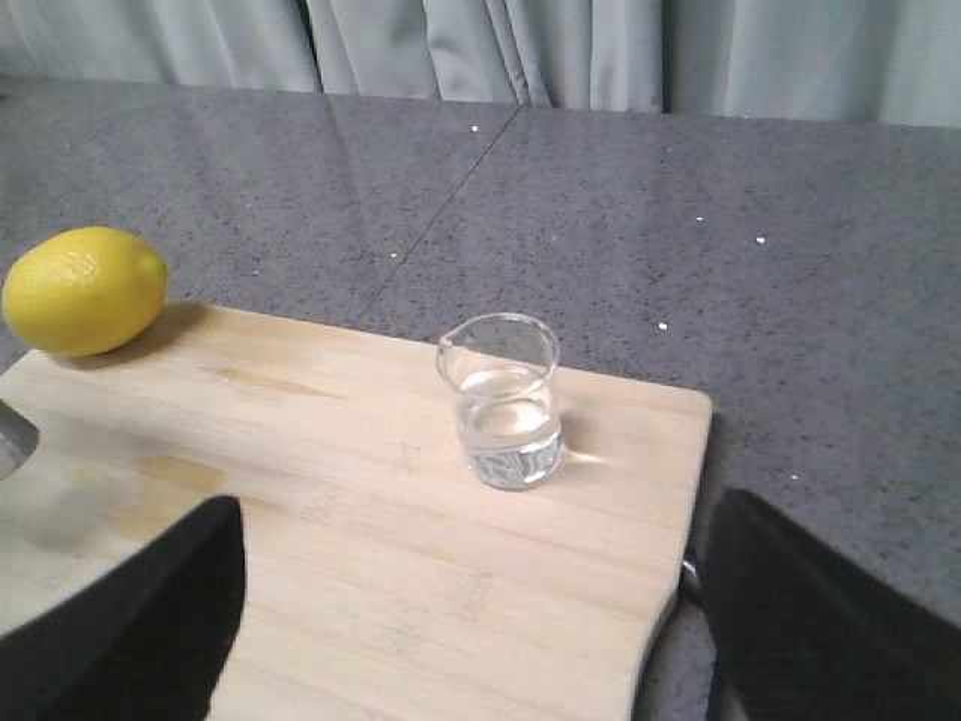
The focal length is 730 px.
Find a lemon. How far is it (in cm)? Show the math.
Pixel: (84, 292)
Edges: (84, 227), (84, 355)
Size in pixels = 355 - 227 = 128 px
True size: about 6.7 cm
Depth = focal length * true size / size in pixels = 730 * 6.7 / 128 = 38.2 cm
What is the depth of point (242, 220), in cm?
54.3
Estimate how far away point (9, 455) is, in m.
0.281
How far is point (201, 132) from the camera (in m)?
0.672
